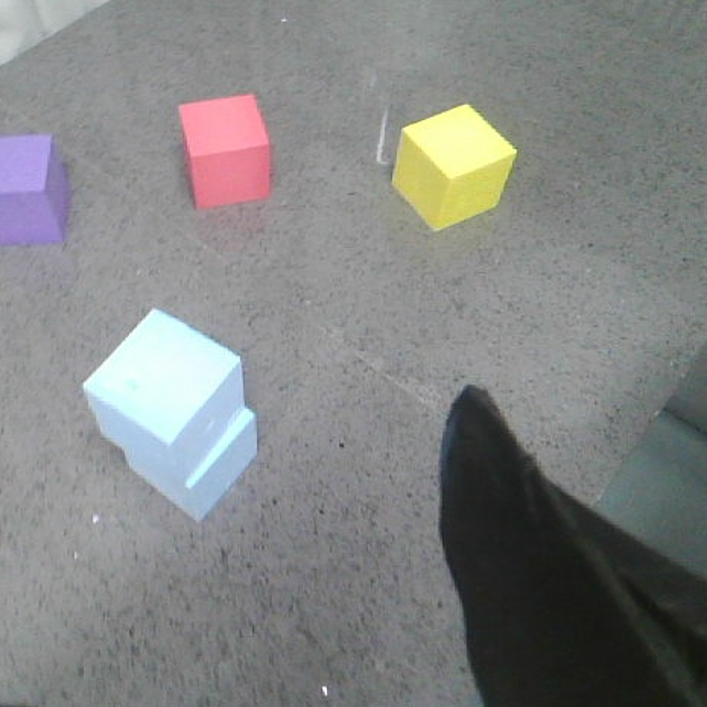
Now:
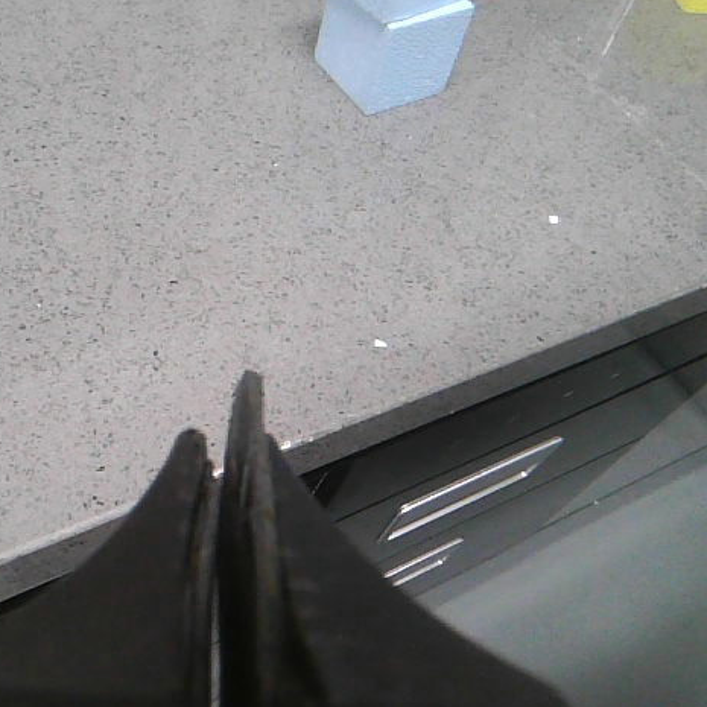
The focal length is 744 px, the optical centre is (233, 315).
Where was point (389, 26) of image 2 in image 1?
[188, 486]
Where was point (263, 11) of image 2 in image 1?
[64, 426]
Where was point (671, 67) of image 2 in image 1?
[443, 320]
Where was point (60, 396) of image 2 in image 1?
out of view
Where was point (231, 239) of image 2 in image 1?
out of view
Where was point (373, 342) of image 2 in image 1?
out of view
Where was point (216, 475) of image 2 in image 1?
out of view
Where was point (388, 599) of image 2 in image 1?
on the gripper
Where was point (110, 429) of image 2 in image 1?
out of view
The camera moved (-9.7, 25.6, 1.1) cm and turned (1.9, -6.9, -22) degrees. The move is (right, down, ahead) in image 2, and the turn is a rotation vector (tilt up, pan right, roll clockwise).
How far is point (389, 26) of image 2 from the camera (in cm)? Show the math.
In image 1: (188, 486)
Lens distortion: small
Corrected for the turn = (188, 486) rotated by (-1.9, 6.9, 22) degrees = (210, 498)
Shift in y = 498 − 26 = 472 px
Pixels from centre = 498 − 315 = 183 px
Depth = (focal length × move down − pixels from centre × move ahead) ÷ shift = (744 × 25.6 − 183 × 1.1) ÷ 472 = (19046.4 − 201.3) ÷ 472 = 18845.1 ÷ 472 = 39.9 cm
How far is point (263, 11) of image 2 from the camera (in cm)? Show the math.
In image 1: (64, 426)
Lens distortion: small
Corrected for the turn = (64, 426) rotated by (-1.9, 6.9, 22) degrees = (120, 395)
Shift in y = 395 − 11 = 384 px
Pixels from centre = 395 − 315 = 80 px
Depth = (focal length × move down − pixels from centre × move ahead) ÷ shift = (744 × 25.6 − 80 × 1.1) ÷ 384 = (19046.4 − 88) ÷ 384 = 18958.4 ÷ 384 = 49.4 cm
